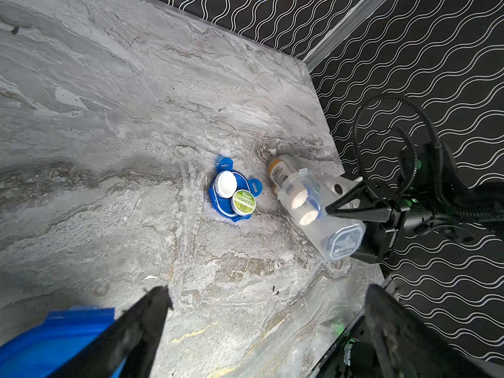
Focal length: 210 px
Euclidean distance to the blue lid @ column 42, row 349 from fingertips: 126 mm
